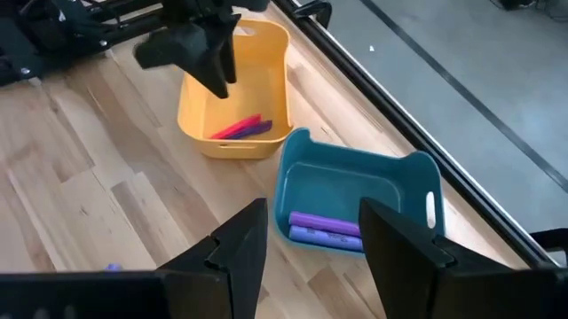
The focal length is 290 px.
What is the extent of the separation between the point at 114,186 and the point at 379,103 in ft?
1.38

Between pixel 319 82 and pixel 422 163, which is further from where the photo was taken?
pixel 319 82

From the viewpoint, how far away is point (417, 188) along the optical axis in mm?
394

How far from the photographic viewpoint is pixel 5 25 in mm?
394

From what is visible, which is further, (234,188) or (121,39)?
(121,39)

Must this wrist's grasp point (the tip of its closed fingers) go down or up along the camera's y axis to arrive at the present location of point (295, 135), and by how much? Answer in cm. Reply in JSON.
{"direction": "up", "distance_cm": 5.0}

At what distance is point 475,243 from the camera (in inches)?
16.66

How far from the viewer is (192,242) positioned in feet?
1.19

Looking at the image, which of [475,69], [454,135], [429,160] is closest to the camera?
[429,160]

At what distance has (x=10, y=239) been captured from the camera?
33.3cm

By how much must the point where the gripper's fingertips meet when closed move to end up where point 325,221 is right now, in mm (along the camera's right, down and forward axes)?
(36, 61, 271)

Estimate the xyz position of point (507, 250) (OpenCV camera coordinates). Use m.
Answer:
(0.325, 0.134, 0.426)

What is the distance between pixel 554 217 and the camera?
1521 millimetres

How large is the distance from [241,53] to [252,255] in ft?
1.44

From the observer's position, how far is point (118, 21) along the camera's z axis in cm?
46.6

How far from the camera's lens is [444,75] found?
1775 mm

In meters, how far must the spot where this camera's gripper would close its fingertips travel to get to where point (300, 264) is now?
0.29

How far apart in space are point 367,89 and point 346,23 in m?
1.54

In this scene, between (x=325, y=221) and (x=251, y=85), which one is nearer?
(x=325, y=221)

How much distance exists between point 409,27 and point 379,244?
2172 mm

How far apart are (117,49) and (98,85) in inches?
2.99

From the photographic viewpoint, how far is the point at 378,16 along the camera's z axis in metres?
1.90

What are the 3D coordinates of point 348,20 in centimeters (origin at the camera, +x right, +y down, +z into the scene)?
(37.6, -89.9, 183.8)

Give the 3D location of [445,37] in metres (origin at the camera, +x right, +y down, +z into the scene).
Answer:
(1.054, -0.832, 1.925)

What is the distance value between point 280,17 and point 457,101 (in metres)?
1.55

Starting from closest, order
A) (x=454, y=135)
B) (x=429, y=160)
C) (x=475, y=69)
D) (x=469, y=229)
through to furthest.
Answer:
(x=429, y=160) → (x=469, y=229) → (x=454, y=135) → (x=475, y=69)

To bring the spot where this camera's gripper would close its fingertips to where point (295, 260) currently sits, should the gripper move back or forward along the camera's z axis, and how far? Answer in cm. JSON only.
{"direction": "forward", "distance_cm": 26.3}
